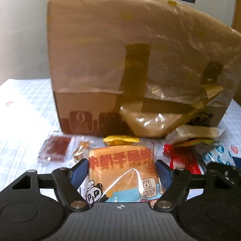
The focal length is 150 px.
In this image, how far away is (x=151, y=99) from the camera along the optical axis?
19.7cm

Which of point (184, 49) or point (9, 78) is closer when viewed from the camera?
point (184, 49)

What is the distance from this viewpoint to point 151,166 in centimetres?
13.8

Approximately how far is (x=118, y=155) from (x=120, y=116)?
0.297ft

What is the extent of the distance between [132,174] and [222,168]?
0.132 m

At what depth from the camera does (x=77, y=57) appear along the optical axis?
16.6 centimetres

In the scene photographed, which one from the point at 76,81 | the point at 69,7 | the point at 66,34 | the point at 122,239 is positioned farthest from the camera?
the point at 76,81

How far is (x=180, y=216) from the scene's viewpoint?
0.159ft

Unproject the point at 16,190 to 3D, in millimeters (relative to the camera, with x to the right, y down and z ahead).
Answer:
(-58, 38, 59)

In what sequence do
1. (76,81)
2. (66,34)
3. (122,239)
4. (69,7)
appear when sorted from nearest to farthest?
1. (122,239)
2. (69,7)
3. (66,34)
4. (76,81)

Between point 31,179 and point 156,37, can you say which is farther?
point 156,37

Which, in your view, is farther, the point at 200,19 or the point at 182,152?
the point at 182,152

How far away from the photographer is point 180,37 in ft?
0.483

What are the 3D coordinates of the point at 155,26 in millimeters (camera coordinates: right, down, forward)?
(40, -110, 140)

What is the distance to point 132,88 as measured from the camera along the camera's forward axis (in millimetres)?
192

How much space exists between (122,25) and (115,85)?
0.080 m

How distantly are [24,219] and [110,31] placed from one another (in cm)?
18.0

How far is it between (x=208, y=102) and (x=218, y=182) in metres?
0.129

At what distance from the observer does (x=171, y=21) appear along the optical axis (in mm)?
134

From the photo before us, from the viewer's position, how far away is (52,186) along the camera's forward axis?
85 millimetres

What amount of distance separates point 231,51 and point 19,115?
1.390 ft

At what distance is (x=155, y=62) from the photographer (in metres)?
0.170

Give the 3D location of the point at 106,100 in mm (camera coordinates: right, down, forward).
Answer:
(-20, -28, 207)
